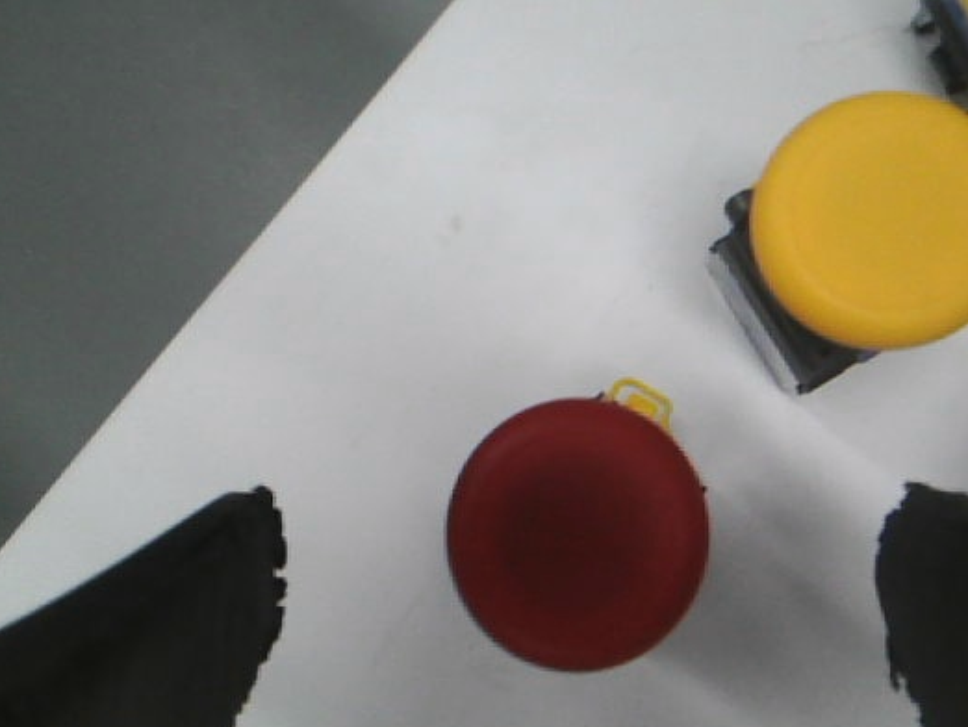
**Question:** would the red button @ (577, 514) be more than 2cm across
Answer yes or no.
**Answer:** Yes

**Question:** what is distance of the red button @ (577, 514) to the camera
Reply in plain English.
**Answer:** From the viewpoint of this photo, the red button @ (577, 514) is 5in away.

